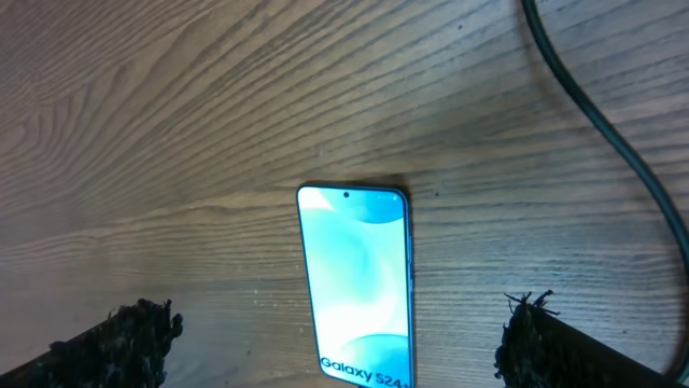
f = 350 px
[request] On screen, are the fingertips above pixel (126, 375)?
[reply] Yes.
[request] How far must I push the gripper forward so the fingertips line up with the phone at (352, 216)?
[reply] 4.8 in.
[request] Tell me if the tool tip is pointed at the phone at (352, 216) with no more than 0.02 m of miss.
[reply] No
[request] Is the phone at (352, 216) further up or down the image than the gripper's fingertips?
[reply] Up.
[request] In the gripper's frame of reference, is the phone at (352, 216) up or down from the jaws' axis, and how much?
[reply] Down 1.3 in.
